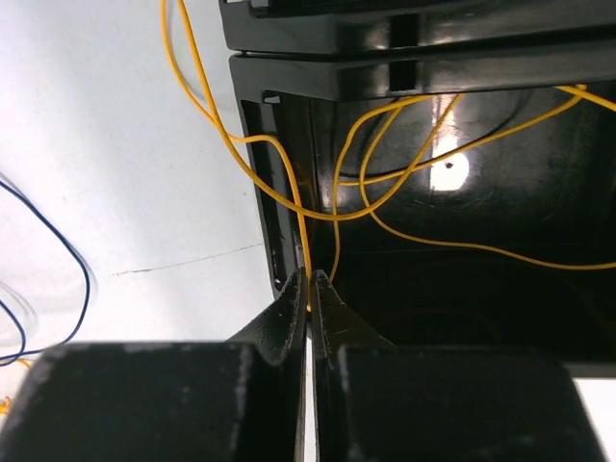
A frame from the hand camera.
Query: Compute the norm of the vector from pixel <566, 216> to pixel <107, 157>.
a) 5 inches
b) 9 inches
c) 3 inches
d) 7 inches
Result: b
Query: Which is at less depth: pixel <514, 243> or pixel <498, 42>?
a) pixel <514, 243>
b) pixel <498, 42>
Result: b
Query: What's the z-distance of pixel <566, 216> from the camera?
a) 4 inches
b) 8 inches
Result: b
Query: Report the depth value at pixel <226, 243>.
a) 8 inches
b) 3 inches
c) 14 inches
d) 5 inches
Result: a
Query: Say how far pixel <226, 243> is from pixel <423, 34>.
a) 6 inches
b) 10 inches
Result: a
Query: is pixel <107, 157> closer than 3 inches to the camera
a) Yes
b) No
Result: b
Query: Does pixel <299, 92> or pixel <423, 34> sit farther from the camera?
a) pixel <299, 92>
b) pixel <423, 34>
Result: a
